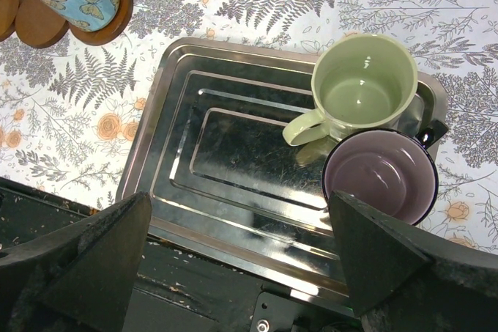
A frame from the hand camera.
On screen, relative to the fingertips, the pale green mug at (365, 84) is higher.
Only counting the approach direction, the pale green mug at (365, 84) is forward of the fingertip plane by 20.7cm.
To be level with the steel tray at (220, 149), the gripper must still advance 18.1cm.
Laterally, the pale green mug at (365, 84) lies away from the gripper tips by 13.8cm right.
